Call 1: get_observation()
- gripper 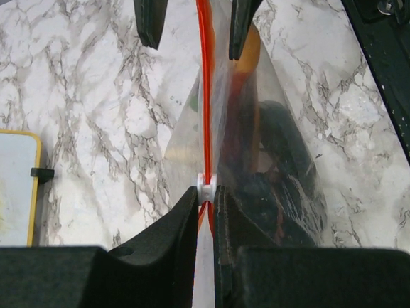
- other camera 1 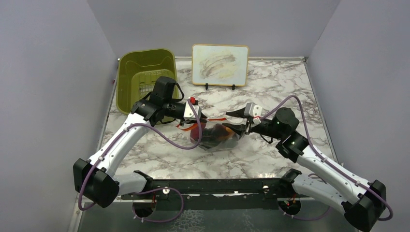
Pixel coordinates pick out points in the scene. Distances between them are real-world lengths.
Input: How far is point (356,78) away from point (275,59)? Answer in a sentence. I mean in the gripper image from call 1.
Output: In the real scene, point (356,78) and point (275,59) are separated by 4.4 inches, point to point.
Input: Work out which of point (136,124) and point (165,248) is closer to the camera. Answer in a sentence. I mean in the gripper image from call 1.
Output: Weighing point (136,124) against point (165,248) for camera distance, the nearer is point (165,248).
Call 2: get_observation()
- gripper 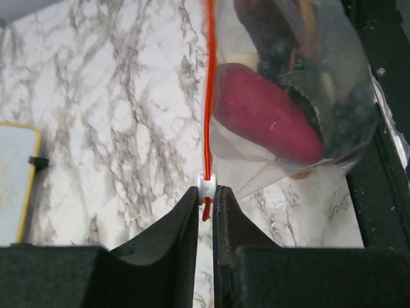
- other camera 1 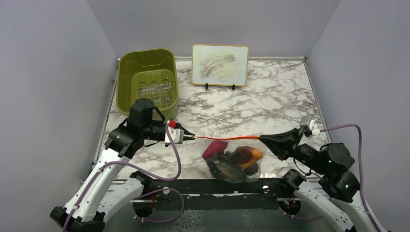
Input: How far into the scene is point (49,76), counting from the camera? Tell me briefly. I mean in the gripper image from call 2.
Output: Measured from the camera, point (49,76) is 26.6 inches away.
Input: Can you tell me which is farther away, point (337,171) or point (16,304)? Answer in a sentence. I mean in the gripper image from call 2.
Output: From the camera's viewpoint, the farther of point (337,171) and point (16,304) is point (337,171).
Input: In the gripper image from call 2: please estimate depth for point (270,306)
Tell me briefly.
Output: Point (270,306) has a depth from the camera of 1.2 inches.
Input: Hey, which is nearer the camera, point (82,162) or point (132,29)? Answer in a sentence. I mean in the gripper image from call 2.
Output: From the camera's viewpoint, the closer of point (82,162) and point (132,29) is point (82,162).
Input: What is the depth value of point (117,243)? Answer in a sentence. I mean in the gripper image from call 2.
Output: Seen from the camera, point (117,243) lies at a depth of 18.1 inches.
